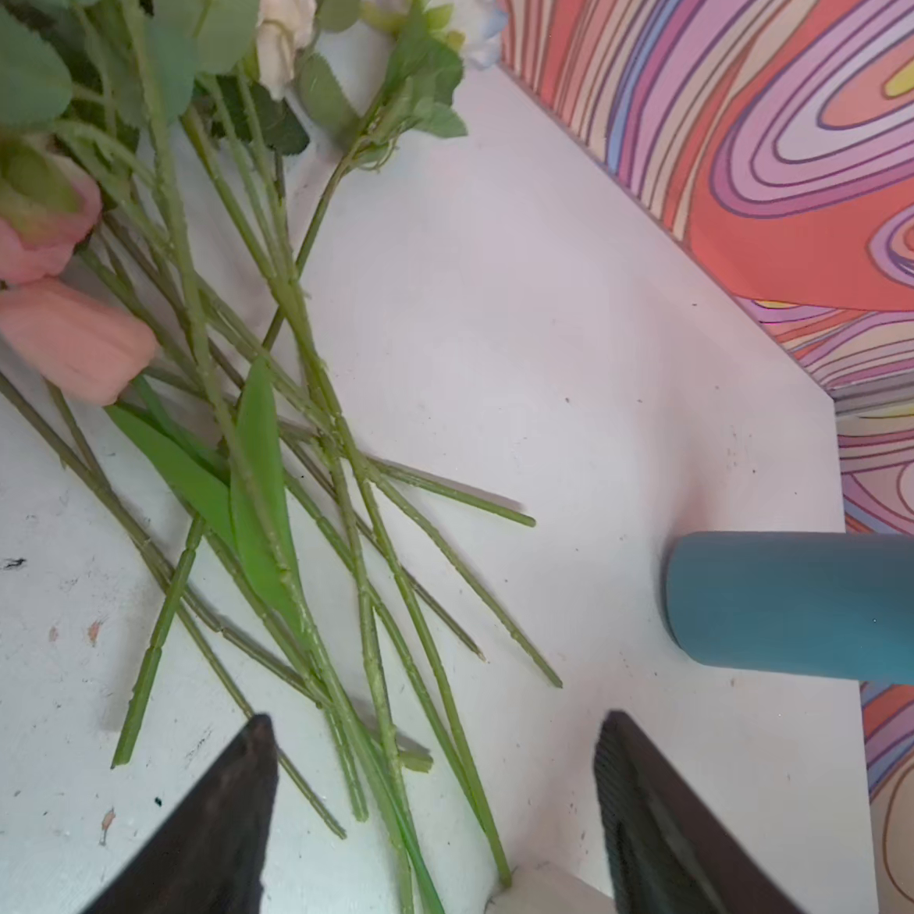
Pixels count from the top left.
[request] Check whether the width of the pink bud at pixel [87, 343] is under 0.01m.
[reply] No.
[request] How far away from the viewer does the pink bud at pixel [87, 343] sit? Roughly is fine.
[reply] Estimated at 17cm.
